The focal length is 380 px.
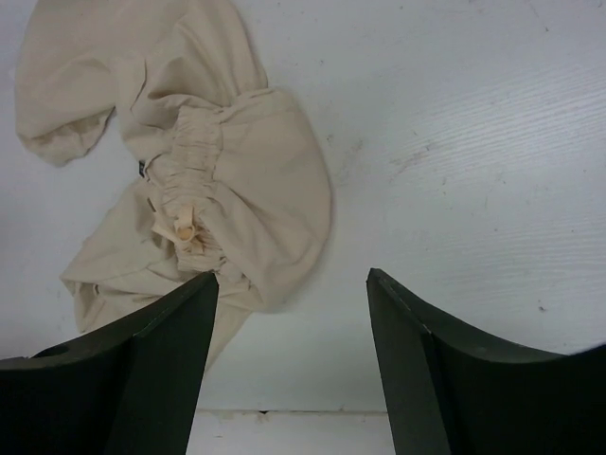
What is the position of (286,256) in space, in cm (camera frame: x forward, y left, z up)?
(35.8, 1.8, -2.5)

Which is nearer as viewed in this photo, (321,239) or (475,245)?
(475,245)

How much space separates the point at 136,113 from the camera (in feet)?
1.305

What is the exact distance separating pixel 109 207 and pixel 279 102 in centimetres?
28.0

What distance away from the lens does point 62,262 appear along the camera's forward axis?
0.521 meters

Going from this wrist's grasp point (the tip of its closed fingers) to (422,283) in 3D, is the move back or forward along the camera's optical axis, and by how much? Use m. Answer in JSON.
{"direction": "forward", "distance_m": 0.187}

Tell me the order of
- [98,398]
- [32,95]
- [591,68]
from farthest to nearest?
[32,95] → [591,68] → [98,398]

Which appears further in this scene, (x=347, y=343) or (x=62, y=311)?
(x=62, y=311)

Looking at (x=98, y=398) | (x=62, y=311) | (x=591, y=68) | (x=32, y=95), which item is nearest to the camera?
(x=98, y=398)

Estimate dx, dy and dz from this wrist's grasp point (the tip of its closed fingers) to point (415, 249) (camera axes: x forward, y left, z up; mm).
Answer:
(189, -105, 2)

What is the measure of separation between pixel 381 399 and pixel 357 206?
184 mm

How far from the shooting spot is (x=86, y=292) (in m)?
0.440

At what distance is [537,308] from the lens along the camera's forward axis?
0.992 feet

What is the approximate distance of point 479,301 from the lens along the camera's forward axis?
0.319 meters

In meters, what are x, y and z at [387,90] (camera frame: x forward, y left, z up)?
(0.348, -0.077, 0.130)

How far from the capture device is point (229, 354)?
41.3 centimetres

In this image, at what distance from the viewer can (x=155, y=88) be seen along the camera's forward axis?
376 mm

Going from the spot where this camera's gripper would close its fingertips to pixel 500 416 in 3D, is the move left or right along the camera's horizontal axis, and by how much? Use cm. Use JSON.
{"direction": "right", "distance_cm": 3.4}

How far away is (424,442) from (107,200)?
1.649ft

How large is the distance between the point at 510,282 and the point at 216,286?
261mm

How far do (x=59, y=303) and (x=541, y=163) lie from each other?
604mm

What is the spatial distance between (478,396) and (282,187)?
31.8 cm

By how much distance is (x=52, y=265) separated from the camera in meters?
0.528

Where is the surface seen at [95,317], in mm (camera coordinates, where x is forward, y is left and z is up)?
(453, 256, -106)

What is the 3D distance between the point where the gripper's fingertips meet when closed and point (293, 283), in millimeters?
207

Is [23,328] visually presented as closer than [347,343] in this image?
No

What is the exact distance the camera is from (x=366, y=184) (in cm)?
35.5
